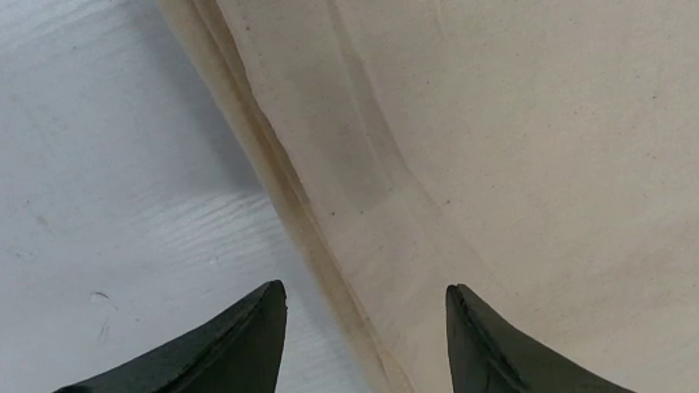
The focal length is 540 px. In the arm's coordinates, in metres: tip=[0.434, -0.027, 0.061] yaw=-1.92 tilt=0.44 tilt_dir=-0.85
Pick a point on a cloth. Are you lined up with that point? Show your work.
Cloth: at (549, 107)
Going straight down, the gripper lands at: (344, 223)
Gap right in the image ≈ 0.071 m
Gap up in the image ≈ 0.038 m
Image right, in the arm's axes = (cos(yaw), sin(yaw)) = (cos(-1.92), sin(-1.92)) = (-0.342, -0.940)
Image up, in the arm's axes = (-sin(yaw), cos(yaw)) = (0.940, -0.342)
Move = gap right · image right + gap up · image up = 0.071 · (-0.342, -0.940) + 0.038 · (0.940, -0.342) = (0.011, -0.080) m
Target = tip + move = (0.434, -0.027) + (0.011, -0.080) = (0.445, -0.107) m
Distance to move = √(0.011² + (-0.080)²) = 0.081 m
Lined up (within 0.02 m)? 0.081 ≥ 0.02, so no
